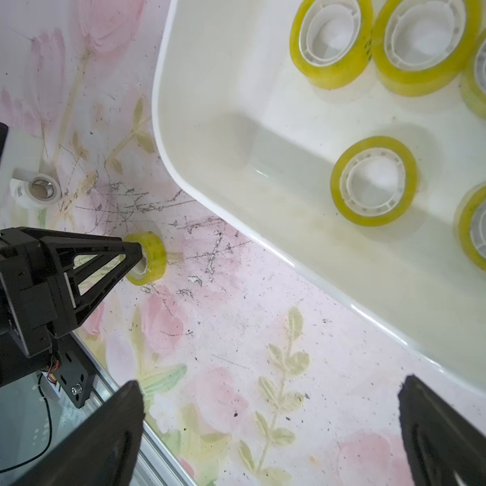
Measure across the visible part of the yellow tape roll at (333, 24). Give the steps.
Actual span ≈ 4.7 cm
Edge pixels: (289, 44), (369, 44)
Apparent span = 369 - 289 = 80 px
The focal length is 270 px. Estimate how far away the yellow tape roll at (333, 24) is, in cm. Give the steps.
Depth = focal length · actual span / apparent span = 270 · 4.7 / 80 = 15.9 cm
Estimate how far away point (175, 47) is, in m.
0.157
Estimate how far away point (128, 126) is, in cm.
27.3
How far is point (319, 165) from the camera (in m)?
0.184
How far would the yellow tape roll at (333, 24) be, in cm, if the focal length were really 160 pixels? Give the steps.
Depth = focal length · actual span / apparent span = 160 · 4.7 / 80 = 9.4 cm
